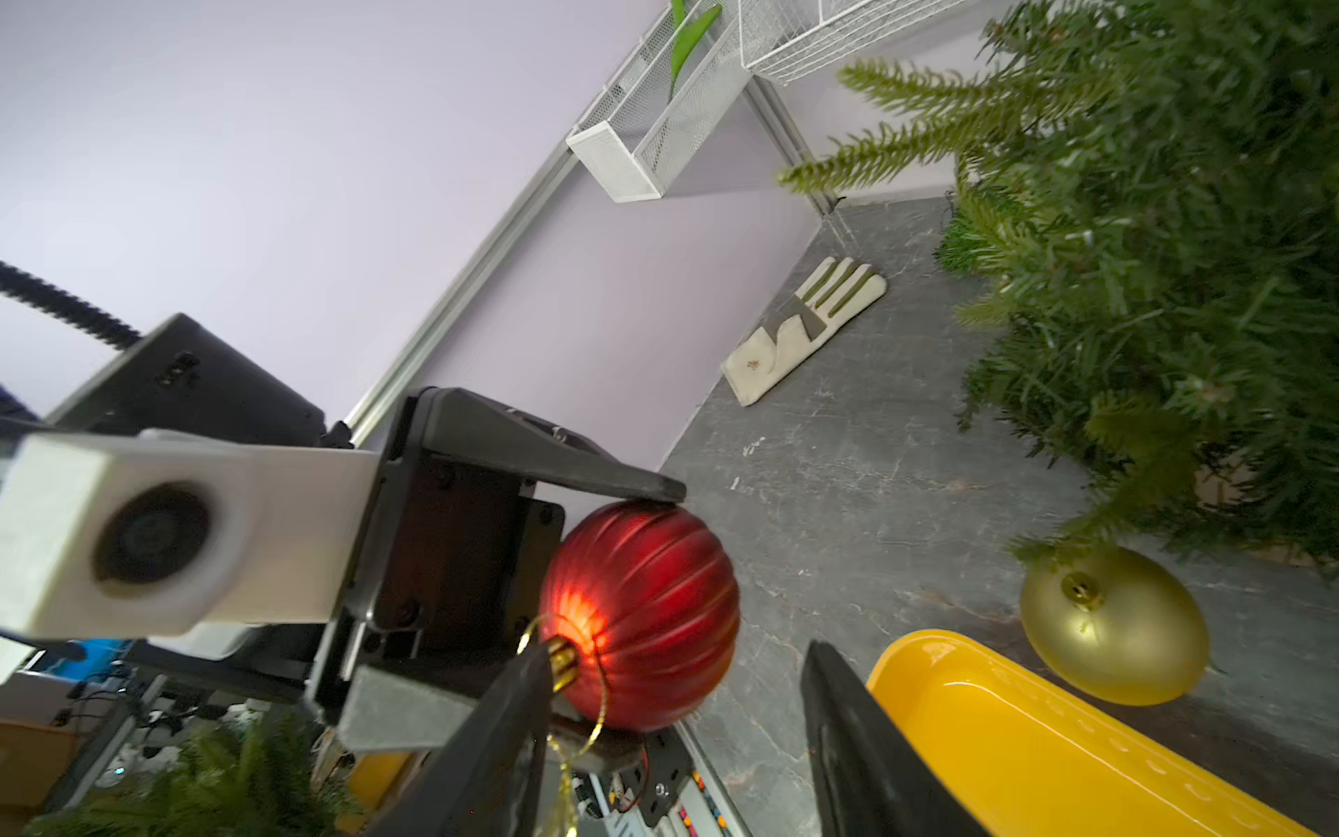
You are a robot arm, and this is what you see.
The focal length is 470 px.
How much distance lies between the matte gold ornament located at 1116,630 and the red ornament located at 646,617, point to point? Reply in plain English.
Straight-line distance, the matte gold ornament located at 1116,630 to the red ornament located at 646,617: 18.5 cm.
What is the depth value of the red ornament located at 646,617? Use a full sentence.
Along the camera's viewing axis, the red ornament located at 646,617 is 10.8 cm out.
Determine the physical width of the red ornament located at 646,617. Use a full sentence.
From the image, the width of the red ornament located at 646,617 is estimated at 5.0 cm.
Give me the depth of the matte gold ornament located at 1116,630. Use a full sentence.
Looking through the camera, the matte gold ornament located at 1116,630 is about 17.3 cm away.
